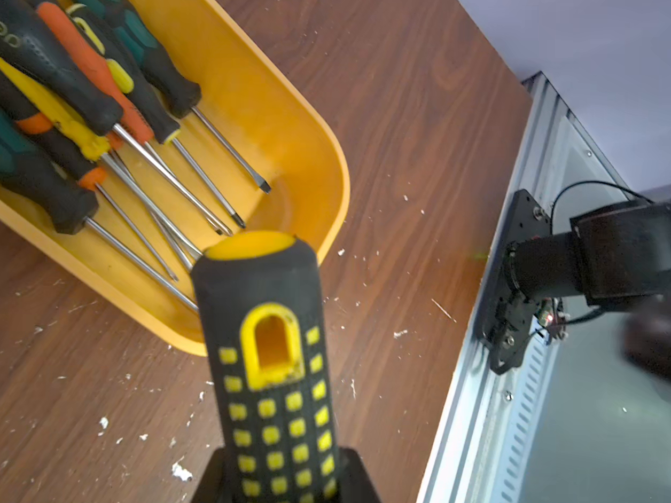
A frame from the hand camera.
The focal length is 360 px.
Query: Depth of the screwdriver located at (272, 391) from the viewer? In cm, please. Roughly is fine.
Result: 6
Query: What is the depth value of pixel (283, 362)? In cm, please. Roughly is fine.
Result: 6
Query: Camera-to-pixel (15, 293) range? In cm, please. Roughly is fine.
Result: 18
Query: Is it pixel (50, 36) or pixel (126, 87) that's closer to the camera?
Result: pixel (50, 36)
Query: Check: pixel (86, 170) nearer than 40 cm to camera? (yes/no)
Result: yes
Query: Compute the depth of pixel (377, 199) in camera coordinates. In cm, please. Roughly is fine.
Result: 35
